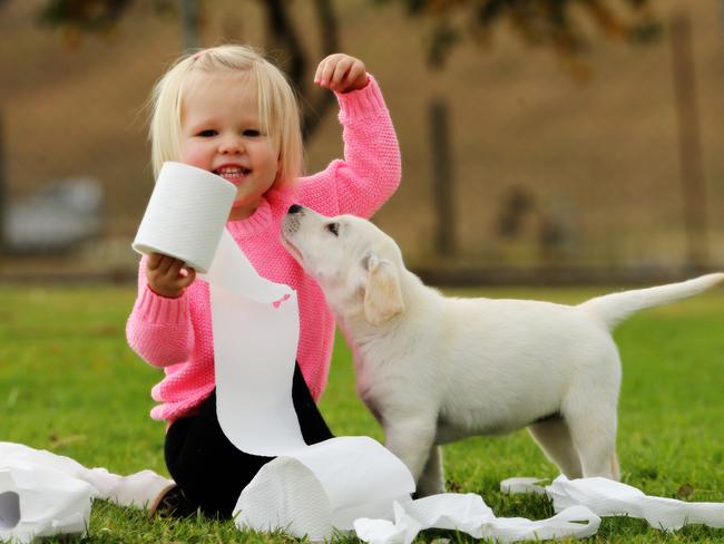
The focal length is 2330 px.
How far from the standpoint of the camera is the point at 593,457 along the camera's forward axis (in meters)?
6.19

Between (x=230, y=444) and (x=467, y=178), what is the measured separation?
3469 centimetres

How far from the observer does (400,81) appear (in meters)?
53.8

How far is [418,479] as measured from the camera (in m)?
6.37

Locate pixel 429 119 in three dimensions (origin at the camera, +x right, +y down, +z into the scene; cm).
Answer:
(76, -172, 2642)

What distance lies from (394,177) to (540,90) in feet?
174

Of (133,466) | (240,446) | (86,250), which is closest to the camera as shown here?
(240,446)

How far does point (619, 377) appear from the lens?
21.1 feet

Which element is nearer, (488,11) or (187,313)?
(187,313)

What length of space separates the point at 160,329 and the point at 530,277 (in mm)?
19107

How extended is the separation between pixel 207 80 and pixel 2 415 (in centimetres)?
332

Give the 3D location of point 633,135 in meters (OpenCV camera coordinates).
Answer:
(6.33, -3.19, 54.44)

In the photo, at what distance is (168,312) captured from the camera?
5.97 meters

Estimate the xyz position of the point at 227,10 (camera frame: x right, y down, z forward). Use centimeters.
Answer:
(-180, -350, 3120)

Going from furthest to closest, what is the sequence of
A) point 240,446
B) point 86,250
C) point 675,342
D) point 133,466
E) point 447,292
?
point 86,250 → point 447,292 → point 675,342 → point 133,466 → point 240,446

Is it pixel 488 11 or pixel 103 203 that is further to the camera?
pixel 103 203

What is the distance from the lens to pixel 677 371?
1230 cm

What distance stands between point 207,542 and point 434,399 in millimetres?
940

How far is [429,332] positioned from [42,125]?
47297 mm

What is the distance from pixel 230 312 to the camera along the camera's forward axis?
625 centimetres

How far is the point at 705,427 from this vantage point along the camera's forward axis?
358 inches

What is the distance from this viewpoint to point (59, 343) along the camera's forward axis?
46.2 feet

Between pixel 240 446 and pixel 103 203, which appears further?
pixel 103 203
